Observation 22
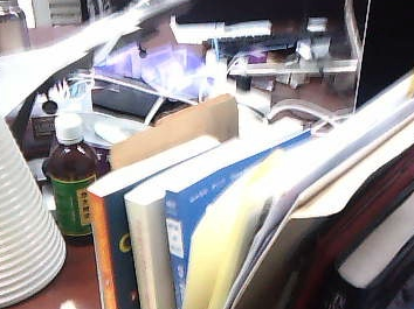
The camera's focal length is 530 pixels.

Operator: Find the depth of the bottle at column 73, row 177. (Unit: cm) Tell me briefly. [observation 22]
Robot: 67.5 cm.
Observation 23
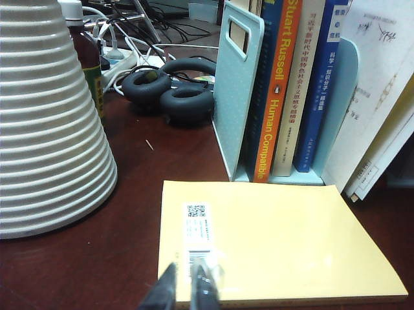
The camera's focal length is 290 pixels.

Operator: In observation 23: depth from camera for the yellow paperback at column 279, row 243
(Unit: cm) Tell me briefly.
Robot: Around 25.5 cm.
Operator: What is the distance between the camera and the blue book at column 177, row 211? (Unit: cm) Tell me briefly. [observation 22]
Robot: 41.9 cm from the camera.
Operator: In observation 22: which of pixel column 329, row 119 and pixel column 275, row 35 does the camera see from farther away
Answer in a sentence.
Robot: My answer is pixel column 275, row 35.
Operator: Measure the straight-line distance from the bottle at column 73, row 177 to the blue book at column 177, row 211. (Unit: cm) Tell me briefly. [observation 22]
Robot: 29.3 cm
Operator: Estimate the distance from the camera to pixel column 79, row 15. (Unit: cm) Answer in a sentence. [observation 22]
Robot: That's 241.4 cm.
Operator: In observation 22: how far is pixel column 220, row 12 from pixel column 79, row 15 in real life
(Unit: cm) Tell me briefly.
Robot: Roughly 150.4 cm.
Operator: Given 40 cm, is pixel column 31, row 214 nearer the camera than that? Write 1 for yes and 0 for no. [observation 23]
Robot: 1
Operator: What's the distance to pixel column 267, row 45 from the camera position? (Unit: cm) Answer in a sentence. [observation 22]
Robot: I'd say 131.0 cm.
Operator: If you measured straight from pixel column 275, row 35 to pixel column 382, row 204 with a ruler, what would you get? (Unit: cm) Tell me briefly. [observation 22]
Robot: Around 104.2 cm.
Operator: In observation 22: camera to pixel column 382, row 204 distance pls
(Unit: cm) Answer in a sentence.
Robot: It's about 37.0 cm away.
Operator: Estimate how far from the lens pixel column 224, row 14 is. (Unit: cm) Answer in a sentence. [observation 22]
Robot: It's roughly 107.5 cm from the lens.
